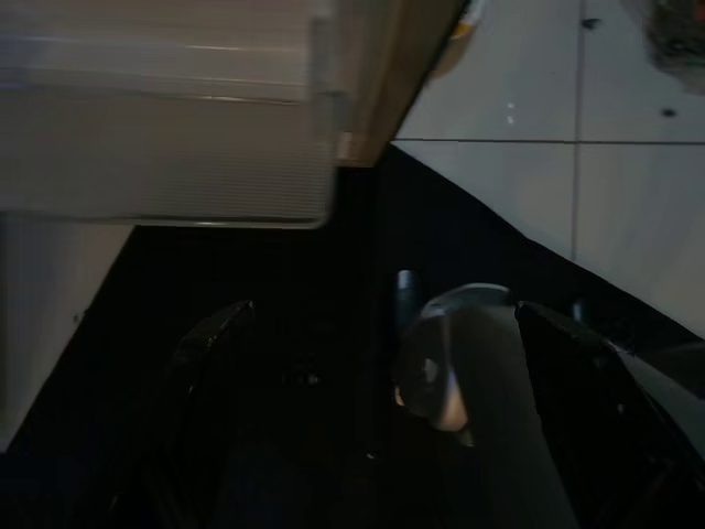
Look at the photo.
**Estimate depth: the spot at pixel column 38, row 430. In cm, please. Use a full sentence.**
The distance from the camera to the spot at pixel column 38, row 430 is 55.6 centimeters.

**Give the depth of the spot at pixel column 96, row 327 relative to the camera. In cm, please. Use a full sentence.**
The camera is separated from the spot at pixel column 96, row 327 by 56.6 centimeters.

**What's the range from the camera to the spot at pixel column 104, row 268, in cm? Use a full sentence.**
The depth of the spot at pixel column 104, row 268 is 57.7 centimeters.

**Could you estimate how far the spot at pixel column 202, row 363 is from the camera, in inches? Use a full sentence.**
Measured from the camera, the spot at pixel column 202, row 363 is 3.1 inches away.

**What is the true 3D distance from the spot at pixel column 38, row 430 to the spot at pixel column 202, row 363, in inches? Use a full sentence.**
The direct distance between the spot at pixel column 38, row 430 and the spot at pixel column 202, row 363 works out to 25.2 inches.

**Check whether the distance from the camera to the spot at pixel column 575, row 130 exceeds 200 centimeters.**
no

